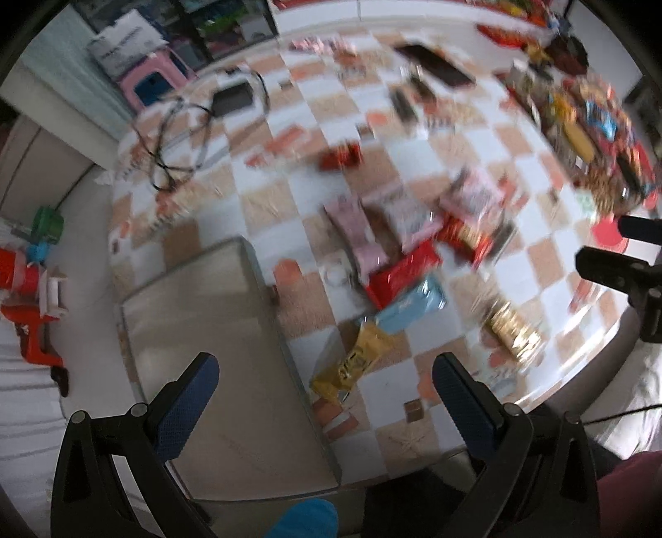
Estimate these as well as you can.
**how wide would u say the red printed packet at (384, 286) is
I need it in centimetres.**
2.8 centimetres.

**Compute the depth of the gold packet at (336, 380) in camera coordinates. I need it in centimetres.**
25.5 centimetres.

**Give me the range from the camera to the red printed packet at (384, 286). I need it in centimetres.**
25.1 centimetres.

